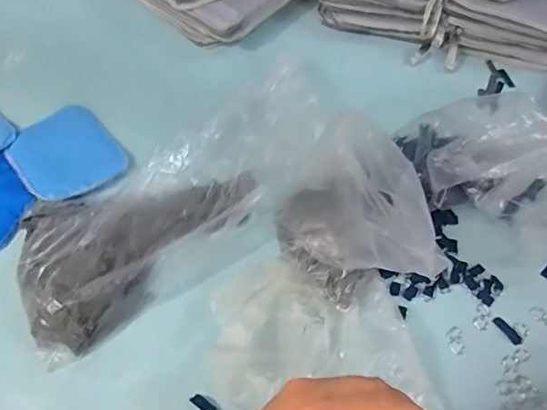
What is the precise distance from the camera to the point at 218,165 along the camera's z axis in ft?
2.476

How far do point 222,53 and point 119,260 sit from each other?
46.1 centimetres

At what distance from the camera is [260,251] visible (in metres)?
0.732

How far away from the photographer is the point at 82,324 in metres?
0.650

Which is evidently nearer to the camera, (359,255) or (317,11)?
(359,255)

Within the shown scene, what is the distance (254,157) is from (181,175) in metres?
0.109

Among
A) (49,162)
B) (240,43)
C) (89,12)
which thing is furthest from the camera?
(89,12)

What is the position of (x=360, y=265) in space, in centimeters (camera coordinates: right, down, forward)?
(10.2, 7.1, 60.3)

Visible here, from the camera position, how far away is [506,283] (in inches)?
26.37

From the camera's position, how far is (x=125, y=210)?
2.327ft

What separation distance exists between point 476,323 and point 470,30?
50.6cm

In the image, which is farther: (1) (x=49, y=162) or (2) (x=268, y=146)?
(1) (x=49, y=162)

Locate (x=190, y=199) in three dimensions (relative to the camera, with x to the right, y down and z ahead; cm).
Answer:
(-11.8, -0.8, 73.7)

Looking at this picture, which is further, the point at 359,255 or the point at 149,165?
the point at 149,165

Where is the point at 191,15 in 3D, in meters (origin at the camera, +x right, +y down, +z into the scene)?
(-0.146, -0.337, 0.920)

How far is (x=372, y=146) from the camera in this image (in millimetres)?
593

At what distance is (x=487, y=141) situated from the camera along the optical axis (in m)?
0.683

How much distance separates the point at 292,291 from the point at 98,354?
257 millimetres

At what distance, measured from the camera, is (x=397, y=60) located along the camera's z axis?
898mm

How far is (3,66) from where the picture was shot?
3.169ft

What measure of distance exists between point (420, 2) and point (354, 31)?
124 millimetres

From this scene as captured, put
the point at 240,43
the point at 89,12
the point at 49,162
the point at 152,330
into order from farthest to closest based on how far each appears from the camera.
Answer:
the point at 89,12
the point at 240,43
the point at 49,162
the point at 152,330

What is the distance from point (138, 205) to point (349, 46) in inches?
18.75
